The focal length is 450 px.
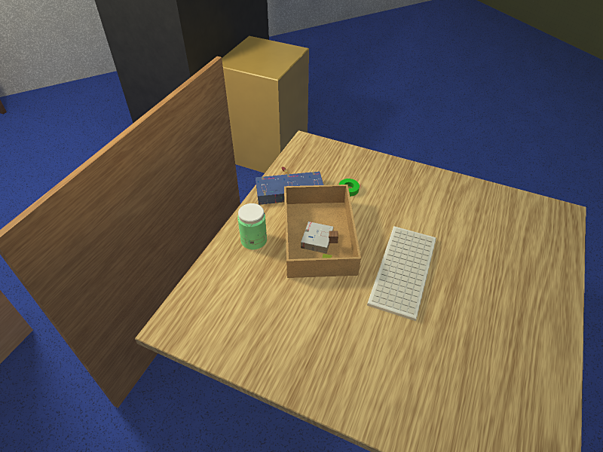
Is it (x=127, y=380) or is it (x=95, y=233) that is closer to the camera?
(x=95, y=233)

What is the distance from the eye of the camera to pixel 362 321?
1.160 metres

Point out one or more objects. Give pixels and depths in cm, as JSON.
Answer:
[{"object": "jar", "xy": [252, 226], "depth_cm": 124.6}, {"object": "keyboard", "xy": [402, 273], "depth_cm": 124.9}, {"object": "box", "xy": [277, 184], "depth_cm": 146.3}]

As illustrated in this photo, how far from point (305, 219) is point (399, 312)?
420 millimetres

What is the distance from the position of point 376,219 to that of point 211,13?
1.548 meters

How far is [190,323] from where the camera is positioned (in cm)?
115.2

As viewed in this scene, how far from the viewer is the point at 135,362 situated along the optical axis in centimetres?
177.1

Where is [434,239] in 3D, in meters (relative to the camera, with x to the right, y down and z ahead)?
(0.396, 0.039, 1.338)

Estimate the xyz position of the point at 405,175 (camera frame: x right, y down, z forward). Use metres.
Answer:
(0.360, -0.177, 1.561)

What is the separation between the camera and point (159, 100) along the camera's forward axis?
2507 millimetres

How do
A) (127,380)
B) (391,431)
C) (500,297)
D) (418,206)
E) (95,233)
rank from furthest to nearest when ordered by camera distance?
1. (127,380)
2. (418,206)
3. (95,233)
4. (500,297)
5. (391,431)

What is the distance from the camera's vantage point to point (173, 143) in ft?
5.131

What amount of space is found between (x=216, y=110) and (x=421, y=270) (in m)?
1.015

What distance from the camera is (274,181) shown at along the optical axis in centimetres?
147.3

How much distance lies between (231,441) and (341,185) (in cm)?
104.2

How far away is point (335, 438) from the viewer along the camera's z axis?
168.4 centimetres

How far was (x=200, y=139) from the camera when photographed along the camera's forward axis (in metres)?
1.716

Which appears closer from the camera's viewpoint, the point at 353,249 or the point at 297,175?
the point at 353,249
